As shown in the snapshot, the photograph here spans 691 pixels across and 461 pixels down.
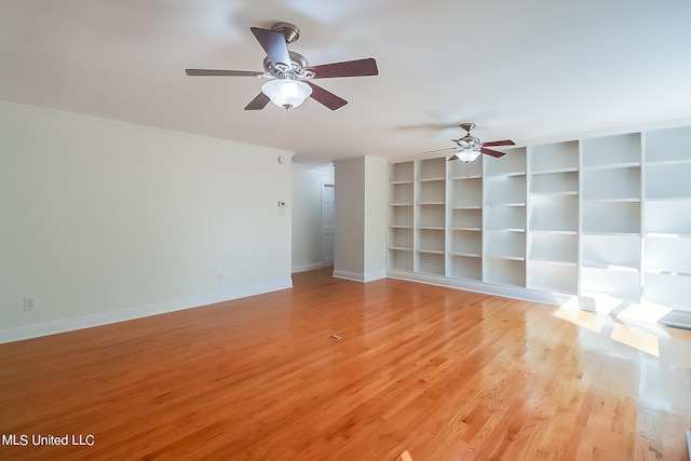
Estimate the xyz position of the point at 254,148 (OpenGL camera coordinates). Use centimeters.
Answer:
(-145, 130, -500)

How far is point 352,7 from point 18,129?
3.60 metres

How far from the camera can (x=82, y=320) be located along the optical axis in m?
3.52

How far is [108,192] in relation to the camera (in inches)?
145

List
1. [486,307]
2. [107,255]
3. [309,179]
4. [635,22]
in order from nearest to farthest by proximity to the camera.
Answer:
[635,22], [107,255], [486,307], [309,179]

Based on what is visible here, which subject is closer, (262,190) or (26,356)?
(26,356)

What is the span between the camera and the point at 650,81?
8.56 feet

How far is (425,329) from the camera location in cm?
353

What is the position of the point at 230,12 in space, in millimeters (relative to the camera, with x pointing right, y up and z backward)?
(-624, 1183, -1713)

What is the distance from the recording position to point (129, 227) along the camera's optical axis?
383 cm

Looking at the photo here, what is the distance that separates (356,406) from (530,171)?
14.5 ft

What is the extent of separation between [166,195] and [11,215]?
4.68ft

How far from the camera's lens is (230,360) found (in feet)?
9.16

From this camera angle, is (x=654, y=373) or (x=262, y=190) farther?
(x=262, y=190)

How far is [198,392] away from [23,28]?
2525 mm

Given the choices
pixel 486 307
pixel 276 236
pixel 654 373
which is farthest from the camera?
pixel 276 236

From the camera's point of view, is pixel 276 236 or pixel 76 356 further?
pixel 276 236

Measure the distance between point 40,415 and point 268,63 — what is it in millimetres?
2640

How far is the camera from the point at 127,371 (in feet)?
8.45

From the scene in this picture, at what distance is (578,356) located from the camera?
2861 millimetres

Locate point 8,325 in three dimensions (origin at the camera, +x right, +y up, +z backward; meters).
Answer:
(-3.34, -0.94, -3.12)

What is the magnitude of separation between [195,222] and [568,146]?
18.2 feet

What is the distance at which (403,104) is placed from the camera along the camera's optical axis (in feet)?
10.2
